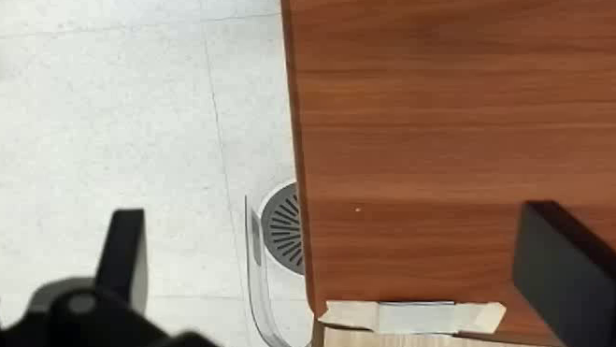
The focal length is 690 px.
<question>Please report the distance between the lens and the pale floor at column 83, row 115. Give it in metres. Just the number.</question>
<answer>1.36</answer>
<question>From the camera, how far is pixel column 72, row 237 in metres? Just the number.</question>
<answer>1.51</answer>
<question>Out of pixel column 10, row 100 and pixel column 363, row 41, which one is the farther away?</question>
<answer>pixel column 10, row 100</answer>
